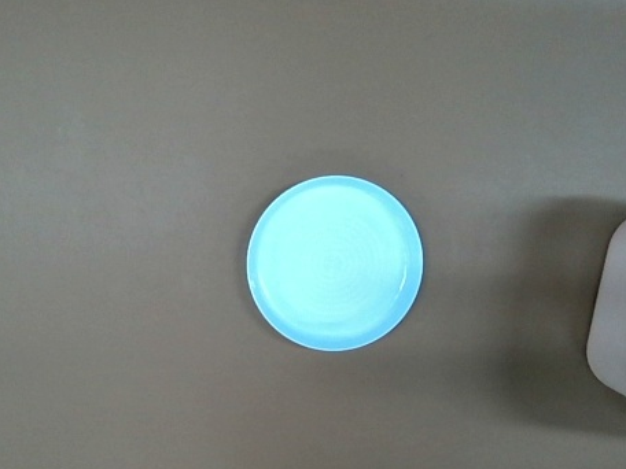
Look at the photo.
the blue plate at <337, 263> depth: 57 cm.
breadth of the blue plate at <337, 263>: 19 cm.
